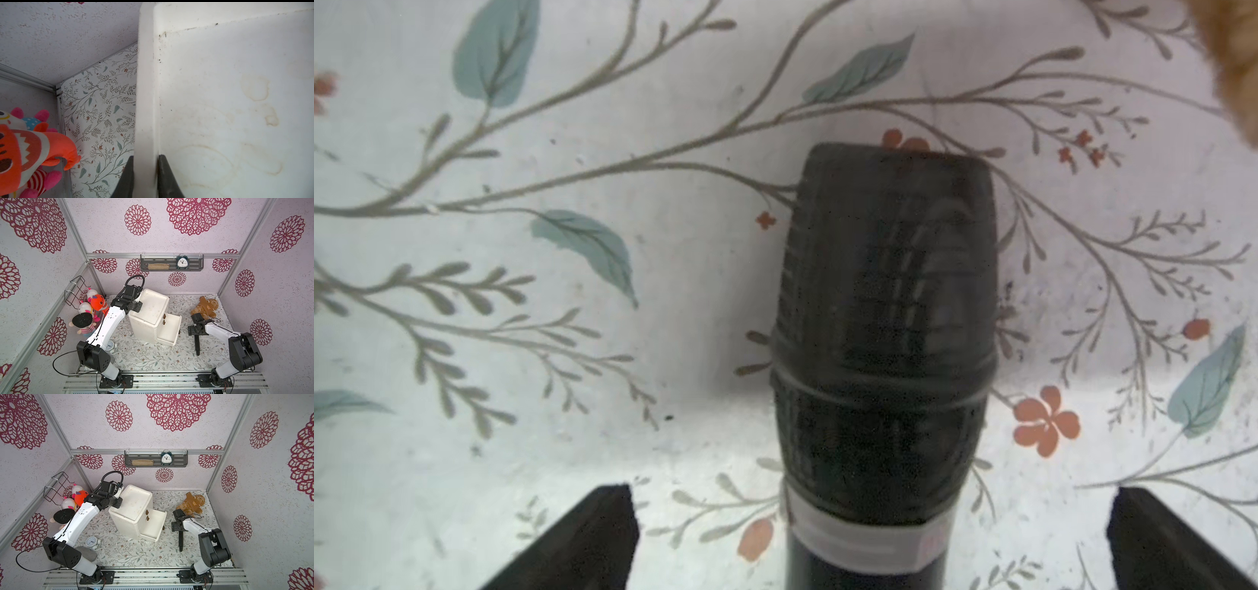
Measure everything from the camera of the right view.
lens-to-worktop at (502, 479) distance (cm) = 13.6
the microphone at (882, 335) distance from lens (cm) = 8.4
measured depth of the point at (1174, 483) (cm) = 13.7
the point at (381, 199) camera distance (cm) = 12.4
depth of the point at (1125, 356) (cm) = 12.9
